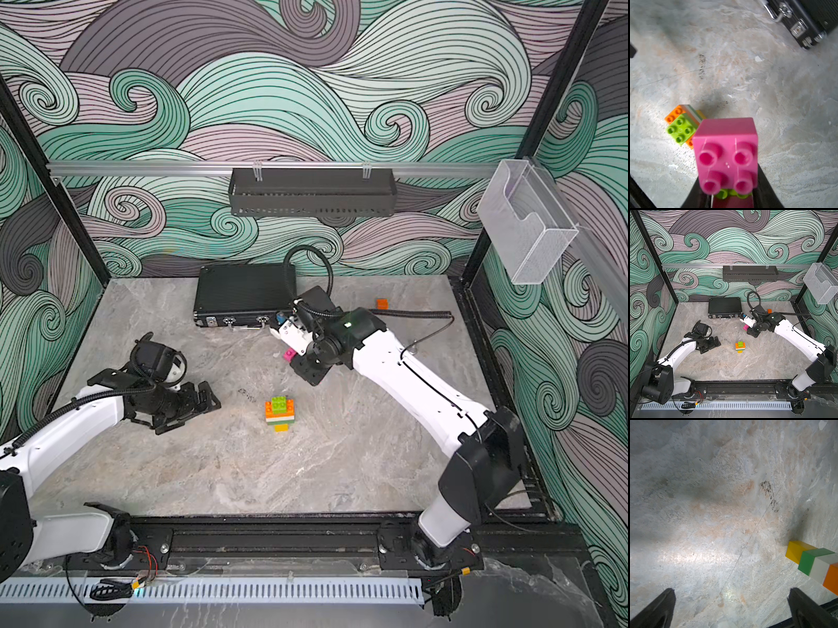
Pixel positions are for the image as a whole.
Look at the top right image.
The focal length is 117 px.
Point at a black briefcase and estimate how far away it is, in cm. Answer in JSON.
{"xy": [814, 22], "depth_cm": 24.8}
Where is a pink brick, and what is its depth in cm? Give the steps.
Location: (725, 153)
Endpoints: (695, 156), (757, 156)
Size in pixels = 757 − 695 = 62 px
True size ≈ 3.1 cm
Distance from the camera = focal length × true size / size in pixels = 117 × 3.1 / 62 = 5.8 cm
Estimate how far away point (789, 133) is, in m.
0.30
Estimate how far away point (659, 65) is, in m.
0.27
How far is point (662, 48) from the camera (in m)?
0.28
